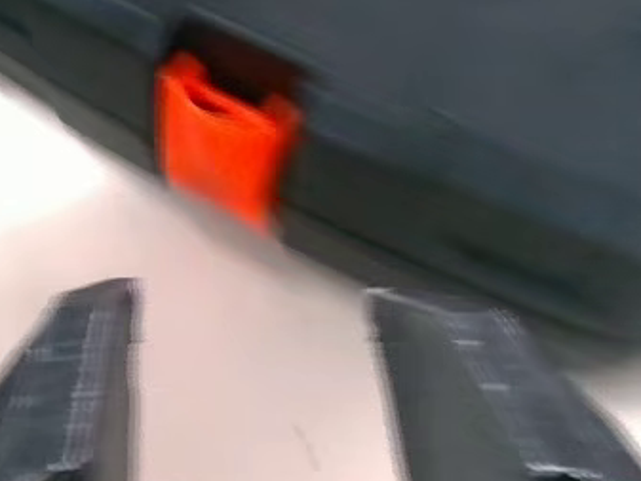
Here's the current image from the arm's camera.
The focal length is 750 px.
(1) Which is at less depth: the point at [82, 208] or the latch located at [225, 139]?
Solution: the latch located at [225, 139]
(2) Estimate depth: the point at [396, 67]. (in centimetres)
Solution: ~15.4 cm
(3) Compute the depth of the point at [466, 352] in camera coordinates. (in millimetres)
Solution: ~81 mm
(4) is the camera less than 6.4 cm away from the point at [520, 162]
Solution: no
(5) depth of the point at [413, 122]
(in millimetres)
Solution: ~148 mm
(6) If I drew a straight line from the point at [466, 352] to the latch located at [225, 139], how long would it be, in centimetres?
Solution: ~8.8 cm
